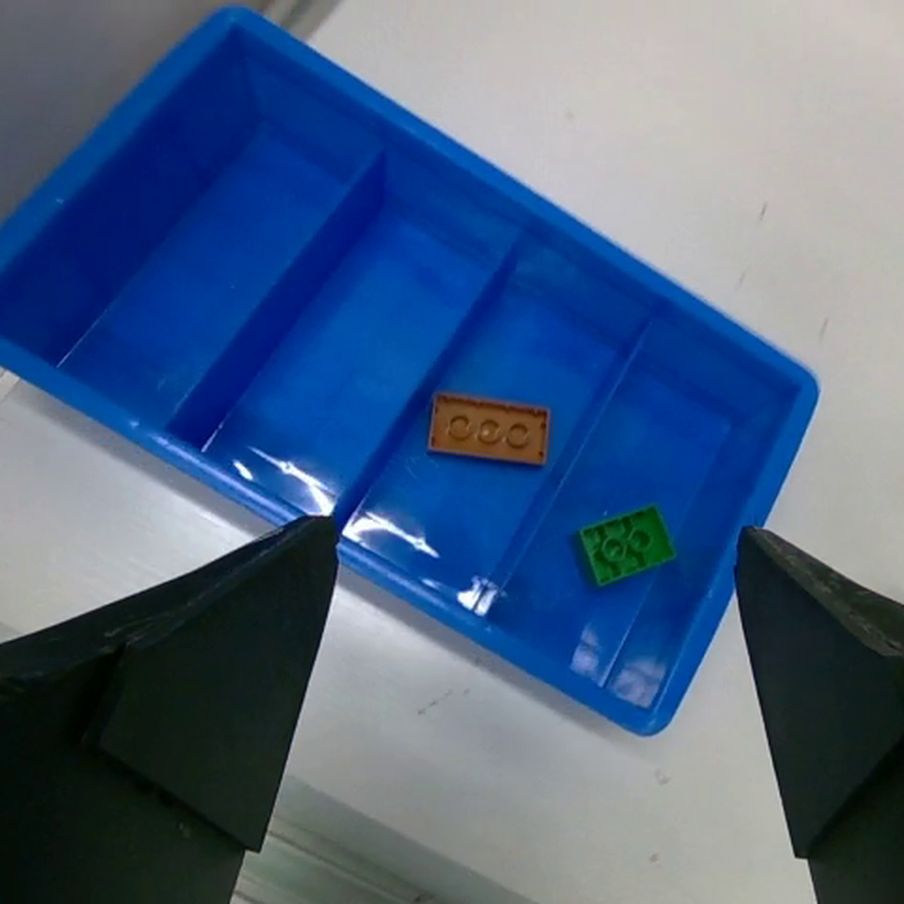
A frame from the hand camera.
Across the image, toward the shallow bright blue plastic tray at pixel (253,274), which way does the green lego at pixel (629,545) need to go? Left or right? left
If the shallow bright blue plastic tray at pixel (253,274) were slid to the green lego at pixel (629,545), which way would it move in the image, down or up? down
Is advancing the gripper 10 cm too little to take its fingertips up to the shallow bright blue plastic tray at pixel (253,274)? yes
